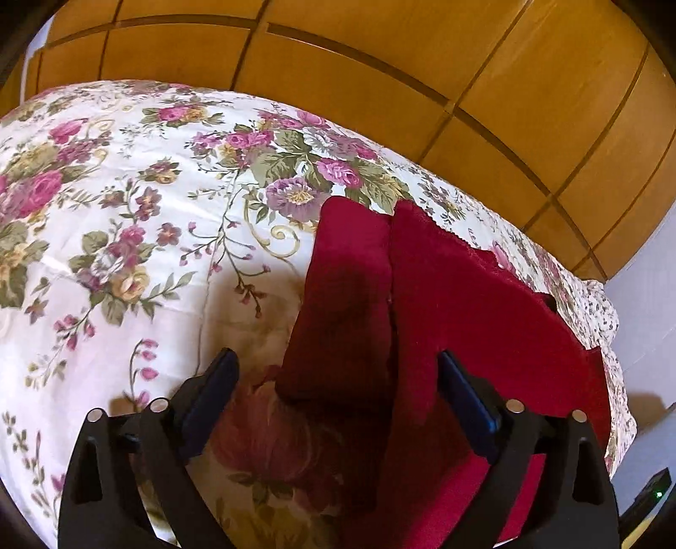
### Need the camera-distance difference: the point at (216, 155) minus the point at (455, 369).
9.9 cm

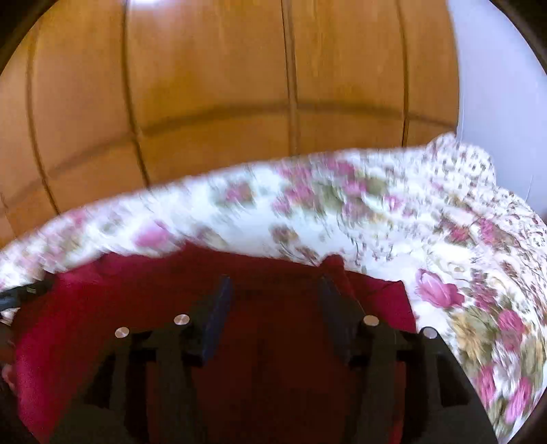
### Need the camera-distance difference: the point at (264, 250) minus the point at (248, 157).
-27.2 cm

